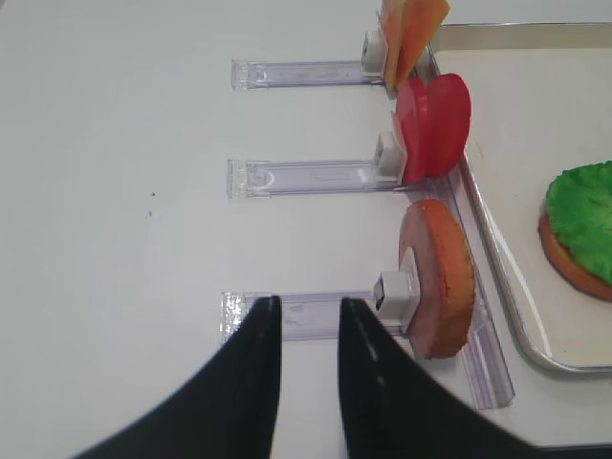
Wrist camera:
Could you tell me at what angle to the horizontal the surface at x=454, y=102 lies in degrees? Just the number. 28
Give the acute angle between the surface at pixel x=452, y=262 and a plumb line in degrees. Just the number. 74
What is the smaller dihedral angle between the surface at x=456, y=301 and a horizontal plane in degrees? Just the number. 45
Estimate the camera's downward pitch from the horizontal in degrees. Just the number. 57
